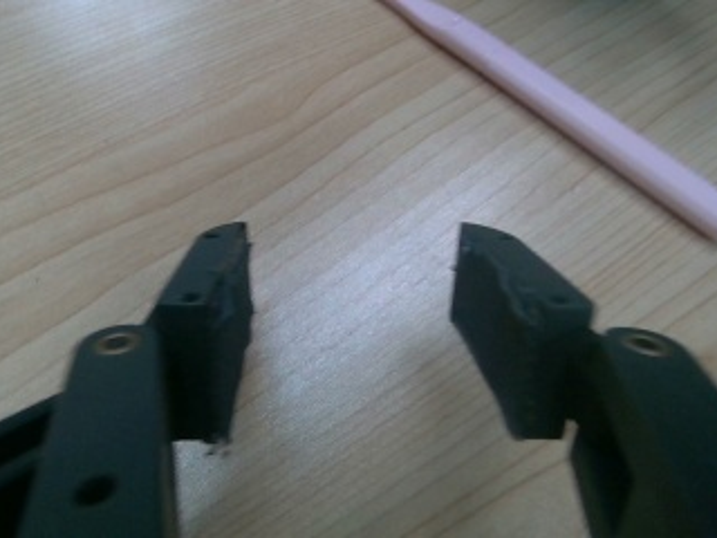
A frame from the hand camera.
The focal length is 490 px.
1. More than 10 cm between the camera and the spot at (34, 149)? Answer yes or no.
Yes
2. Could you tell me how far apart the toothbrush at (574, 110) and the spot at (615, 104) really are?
1.8 cm
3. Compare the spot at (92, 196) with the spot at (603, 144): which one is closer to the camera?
The spot at (92, 196)
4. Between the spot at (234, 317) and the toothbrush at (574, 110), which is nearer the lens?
The spot at (234, 317)
